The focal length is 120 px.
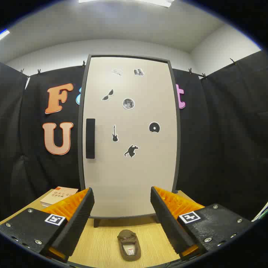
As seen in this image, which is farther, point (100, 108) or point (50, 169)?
point (50, 169)

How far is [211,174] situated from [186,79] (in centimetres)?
112.1

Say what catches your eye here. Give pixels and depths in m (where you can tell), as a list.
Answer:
- shoe [129, 244]
- cabinet door [129, 149]: 0.407 m
- bench [102, 241]

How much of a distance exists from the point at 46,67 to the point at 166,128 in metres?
1.432

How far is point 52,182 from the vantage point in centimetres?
82.9

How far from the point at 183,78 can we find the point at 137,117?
1.064 meters

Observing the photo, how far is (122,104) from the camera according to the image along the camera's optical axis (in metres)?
0.409

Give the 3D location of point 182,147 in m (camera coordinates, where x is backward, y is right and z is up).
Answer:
(-1.049, 0.442, -0.137)

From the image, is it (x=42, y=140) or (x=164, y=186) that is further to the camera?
(x=42, y=140)

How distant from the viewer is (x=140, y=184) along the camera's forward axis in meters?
0.411

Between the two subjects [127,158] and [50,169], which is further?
[50,169]

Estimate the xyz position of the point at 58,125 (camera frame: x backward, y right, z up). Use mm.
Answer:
(-867, -624, 87)

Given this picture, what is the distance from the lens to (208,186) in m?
0.932

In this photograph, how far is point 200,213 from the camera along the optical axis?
0.212ft

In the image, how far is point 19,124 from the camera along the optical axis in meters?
0.791

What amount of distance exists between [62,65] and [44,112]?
615mm

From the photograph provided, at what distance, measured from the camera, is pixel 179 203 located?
0.096 m

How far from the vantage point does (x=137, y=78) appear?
1.399 feet
